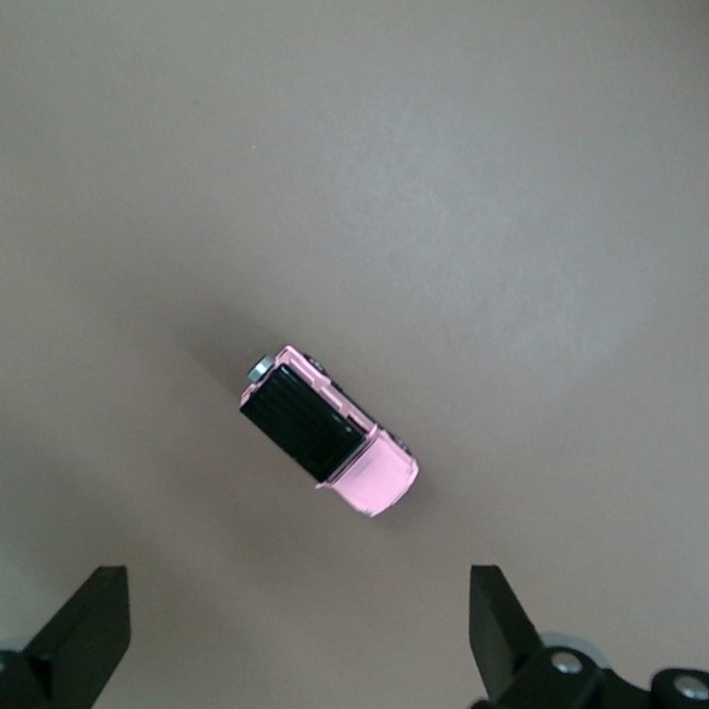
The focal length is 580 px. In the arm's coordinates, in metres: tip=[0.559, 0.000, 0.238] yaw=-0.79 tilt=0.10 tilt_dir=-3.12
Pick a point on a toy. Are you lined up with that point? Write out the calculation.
Toy: pixel (329, 429)
Where the gripper would land: (342, 405)
Error right in the picture: about -0.008 m
Error up in the picture: about -0.012 m
Picture right, in the arm's axes = (cos(yaw), sin(yaw)) = (cos(-0.79), sin(-0.79)) = (0.704, -0.710)
Picture up, in the arm's axes = (-sin(yaw), cos(yaw)) = (0.710, 0.704)
Move = error right * picture right + error up * picture up = -0.008 * (0.704, -0.710) + (-0.012) * (0.710, 0.704) = (-0.014, -0.003) m
Target = tip + move = (0.559, 0.000) + (-0.014, -0.003) = (0.545, -0.003) m
Length of the move = sqrt((-0.014)^2 + (-0.003)^2) = 0.014 m
Lined up (within 0.02 m)? 0.014 < 0.02, so yes
